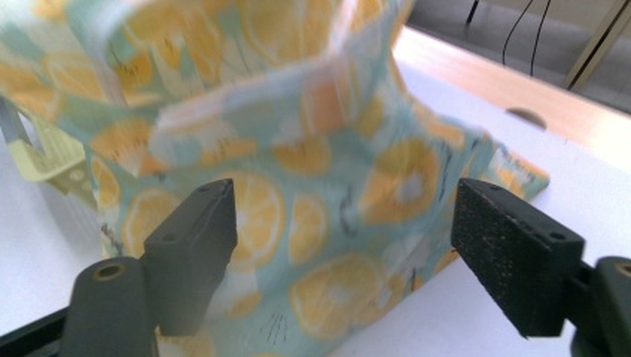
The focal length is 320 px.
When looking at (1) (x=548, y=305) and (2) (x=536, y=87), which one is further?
(2) (x=536, y=87)

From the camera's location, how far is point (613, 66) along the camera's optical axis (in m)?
1.333

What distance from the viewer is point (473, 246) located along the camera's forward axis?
90mm

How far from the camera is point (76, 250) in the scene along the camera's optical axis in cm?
29.6

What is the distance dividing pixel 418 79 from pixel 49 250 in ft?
1.402

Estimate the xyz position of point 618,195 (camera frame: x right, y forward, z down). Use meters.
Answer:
(0.255, 0.270, 0.015)

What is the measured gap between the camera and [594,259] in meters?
0.239

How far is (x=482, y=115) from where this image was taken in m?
0.338

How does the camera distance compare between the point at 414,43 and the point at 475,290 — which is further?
the point at 414,43

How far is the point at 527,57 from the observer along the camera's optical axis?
143.1 cm

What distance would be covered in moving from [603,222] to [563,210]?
27 mm

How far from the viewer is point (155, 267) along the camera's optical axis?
6.2 cm

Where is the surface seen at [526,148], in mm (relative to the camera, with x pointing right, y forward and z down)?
(203, 309, -29)

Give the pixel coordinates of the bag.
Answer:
[298, 149]

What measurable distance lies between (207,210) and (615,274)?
8.3 cm

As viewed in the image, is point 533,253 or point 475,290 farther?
point 475,290

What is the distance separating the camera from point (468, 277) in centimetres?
24.1

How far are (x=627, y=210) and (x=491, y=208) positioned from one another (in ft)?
0.905
